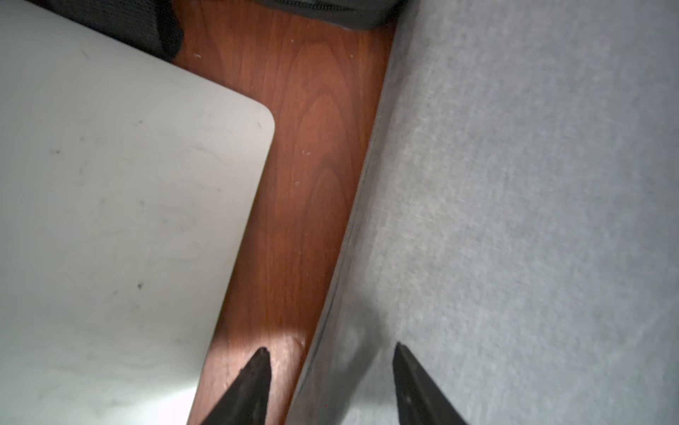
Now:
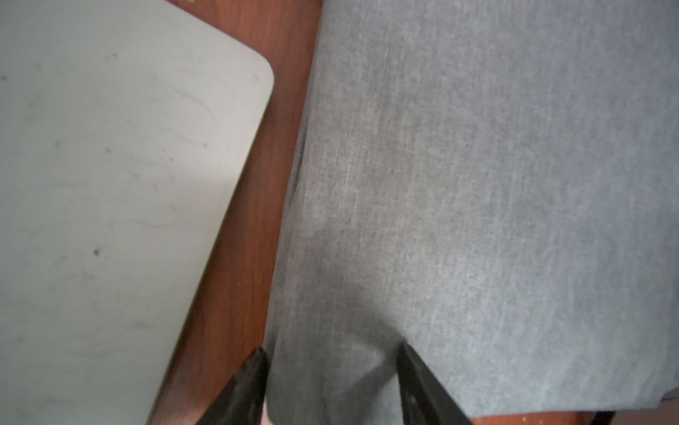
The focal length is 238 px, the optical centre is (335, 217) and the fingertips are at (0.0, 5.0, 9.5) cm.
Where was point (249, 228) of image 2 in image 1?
[261, 251]
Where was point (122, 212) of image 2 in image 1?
[157, 252]
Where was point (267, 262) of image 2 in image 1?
[277, 281]
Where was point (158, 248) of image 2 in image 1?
[187, 278]
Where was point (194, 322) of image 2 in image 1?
[220, 333]
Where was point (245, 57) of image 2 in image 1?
[248, 107]
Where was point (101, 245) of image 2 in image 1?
[143, 280]
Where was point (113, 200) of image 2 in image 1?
[149, 243]
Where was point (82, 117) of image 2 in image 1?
[120, 177]
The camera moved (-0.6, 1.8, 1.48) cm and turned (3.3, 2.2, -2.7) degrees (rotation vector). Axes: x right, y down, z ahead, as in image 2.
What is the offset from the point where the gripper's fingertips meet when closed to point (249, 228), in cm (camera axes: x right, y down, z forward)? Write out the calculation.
Same point in image 1: (261, 251)
Lens distortion: small
Without the rotation = (261, 251) rotated by (-3.3, -2.2, 2.7) degrees = (248, 262)
Parallax in y = 262 - 228 = 34 px
Pixels from centre = 262 - 217 = 45 px
Depth = (focal length · move down - pixels from centre · move ahead) / parallax = (238 · 1.8 - 45 · 1.48) / 34 = (428.4 - 66.6) / 34 = 361.8 / 34 = 10.6 cm
Right of the camera = (x - centre x) · depth / focal length = (249 - 335) · 10.6 / 238 = -3.8 cm
Down from the camera = (y - centre y) · depth / focal length = (228 - 217) · 10.6 / 238 = 0.5 cm
Offset = (right, down, depth) - fingertips = (-3.8, 0.5, 10.6) - (0.0, 5.0, 9.5) = (-3.8, -4.5, 1.1) cm
Between the fingers? no
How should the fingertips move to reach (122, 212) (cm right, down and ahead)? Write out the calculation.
Same point in image 1: (157, 252)
Lens distortion: small
Without the rotation = (157, 252) rotated by (-3.3, -2.2, 2.7) degrees = (139, 258)
Parallax in y = 258 - 212 = 46 px
Pixels from centre = 258 - 217 = 41 px
Depth = (focal length · move down - pixels from centre · move ahead) / parallax = (238 · 1.8 - 41 · 1.48) / 46 = (428.4 - 60.68) / 46 = 367.72 / 46 = 8.0 cm
Right of the camera = (x - centre x) · depth / focal length = (122 - 335) · 8.0 / 238 = -7.2 cm
Down from the camera = (y - centre y) · depth / focal length = (212 - 217) · 8.0 / 238 = -0.2 cm
Offset = (right, down, depth) - fingertips = (-7.2, -0.2, 8.0) - (0.0, 5.0, 9.5) = (-7.2, -5.2, -1.5) cm
Between the fingers? no
